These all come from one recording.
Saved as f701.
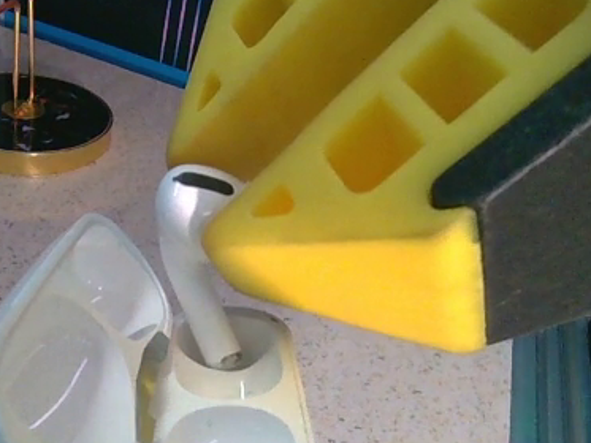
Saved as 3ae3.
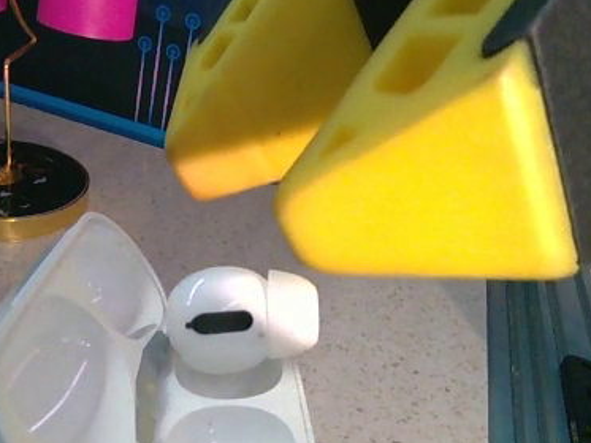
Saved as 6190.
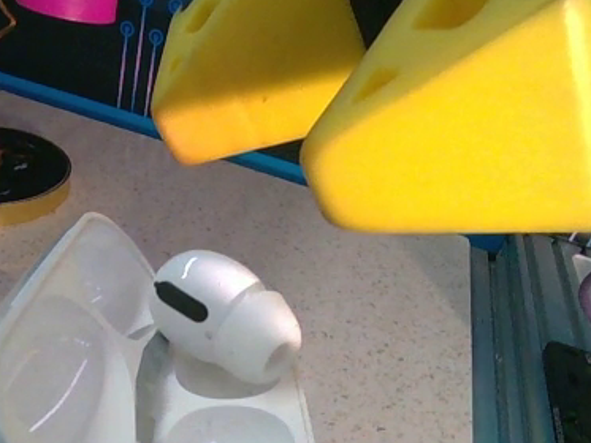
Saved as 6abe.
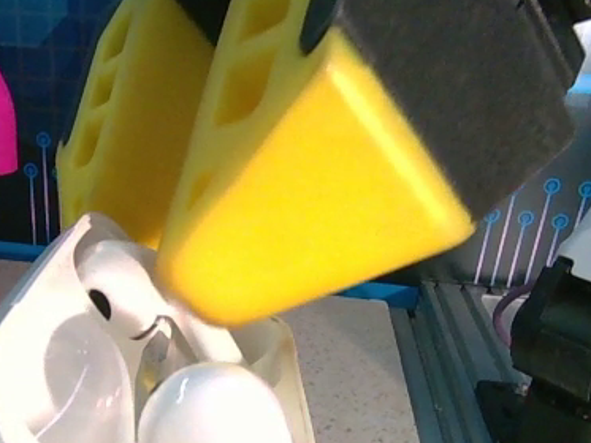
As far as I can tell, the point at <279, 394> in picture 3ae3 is 0.077 m from the camera.
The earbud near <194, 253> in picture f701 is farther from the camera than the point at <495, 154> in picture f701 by 0.023 m.
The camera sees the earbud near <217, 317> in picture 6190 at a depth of 0.081 m.
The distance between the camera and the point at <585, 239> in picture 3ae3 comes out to 0.083 m.
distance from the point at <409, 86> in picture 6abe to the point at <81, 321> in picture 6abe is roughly 0.048 m
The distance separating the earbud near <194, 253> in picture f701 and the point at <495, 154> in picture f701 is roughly 0.042 m.
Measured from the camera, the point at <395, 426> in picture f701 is 0.359 m away.
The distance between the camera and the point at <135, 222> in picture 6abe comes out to 0.110 m.
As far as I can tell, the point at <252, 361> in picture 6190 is 0.080 m from the camera.
